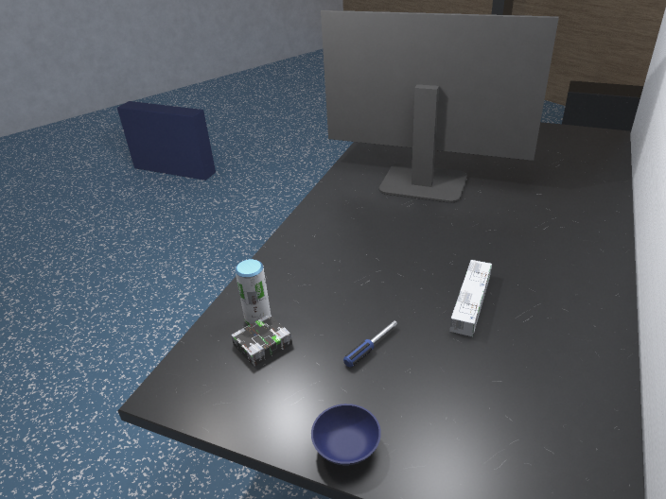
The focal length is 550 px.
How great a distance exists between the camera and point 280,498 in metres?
1.493

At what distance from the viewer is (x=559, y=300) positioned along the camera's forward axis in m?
1.107

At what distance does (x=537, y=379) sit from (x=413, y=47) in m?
0.815

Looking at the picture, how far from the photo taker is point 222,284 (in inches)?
88.98

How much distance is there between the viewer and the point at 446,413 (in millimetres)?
899

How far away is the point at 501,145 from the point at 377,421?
0.824m

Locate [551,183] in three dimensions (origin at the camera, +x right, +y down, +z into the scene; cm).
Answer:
(58.9, -17.8, 148.5)

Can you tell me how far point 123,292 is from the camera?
225.3cm

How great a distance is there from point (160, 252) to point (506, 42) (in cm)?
176.9

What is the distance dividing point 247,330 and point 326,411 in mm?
248

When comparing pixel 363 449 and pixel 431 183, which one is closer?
pixel 363 449

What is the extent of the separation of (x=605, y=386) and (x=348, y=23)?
3.213ft

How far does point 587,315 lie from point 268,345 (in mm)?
616

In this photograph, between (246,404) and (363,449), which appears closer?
(363,449)

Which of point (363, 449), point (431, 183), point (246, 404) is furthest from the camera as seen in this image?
point (431, 183)

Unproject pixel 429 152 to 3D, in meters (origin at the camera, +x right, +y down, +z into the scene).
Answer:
(0.250, -0.252, 1.429)

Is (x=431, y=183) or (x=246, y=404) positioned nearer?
(x=246, y=404)

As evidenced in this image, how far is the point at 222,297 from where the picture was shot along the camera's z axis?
116.8 cm

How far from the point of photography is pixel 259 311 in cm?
106.1

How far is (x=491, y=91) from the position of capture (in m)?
1.311

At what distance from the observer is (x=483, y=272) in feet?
3.721

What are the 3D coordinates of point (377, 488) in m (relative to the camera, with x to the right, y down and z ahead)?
(0.065, 0.347, 0.799)

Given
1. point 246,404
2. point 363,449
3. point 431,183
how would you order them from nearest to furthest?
point 363,449
point 246,404
point 431,183
